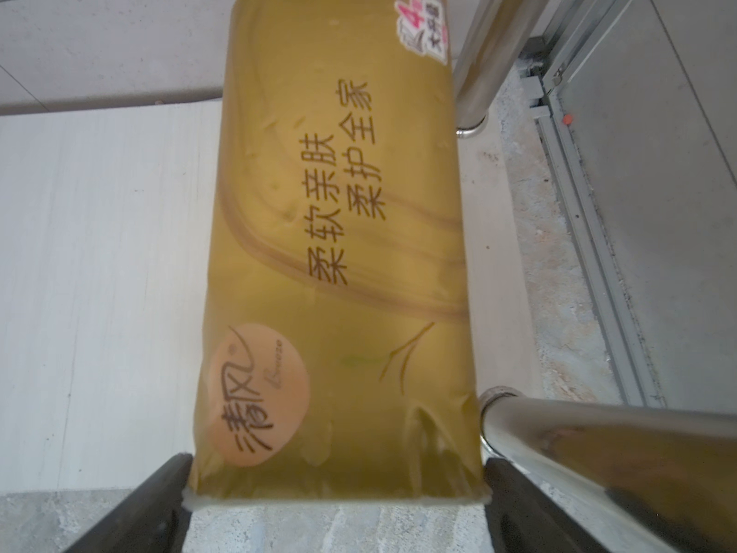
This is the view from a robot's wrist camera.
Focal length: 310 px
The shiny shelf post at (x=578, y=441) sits ninety-eight millimetres from the camera.
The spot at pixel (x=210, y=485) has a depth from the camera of sixty-six millimetres.
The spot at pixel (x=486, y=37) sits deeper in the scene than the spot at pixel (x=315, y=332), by sixty-eight millimetres.
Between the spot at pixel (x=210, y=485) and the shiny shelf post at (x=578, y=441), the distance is one hundred four millimetres.
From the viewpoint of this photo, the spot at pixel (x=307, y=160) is eighty-seven millimetres away.
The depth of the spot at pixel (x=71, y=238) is one hundred fifty-nine millimetres.
